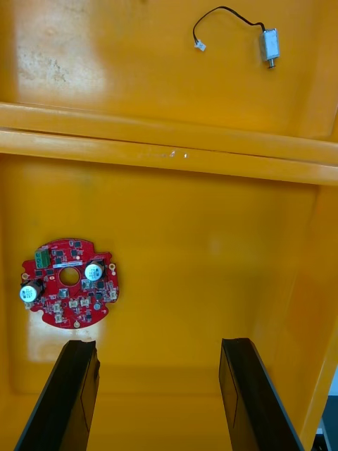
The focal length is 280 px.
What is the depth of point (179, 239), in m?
0.27
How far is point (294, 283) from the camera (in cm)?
29.7
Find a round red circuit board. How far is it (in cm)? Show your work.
Position in the image: (69, 283)
Opposite edges: (22, 286), (117, 281)
Span in pixels = √((117 − 22)² + (286 − 281)²) = 95 px
Actual span ≈ 8.5 cm
Depth = focal length × actual span ÷ span in pixels = 280 × 8.5 ÷ 95 = 25.1 cm
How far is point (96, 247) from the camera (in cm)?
27.0
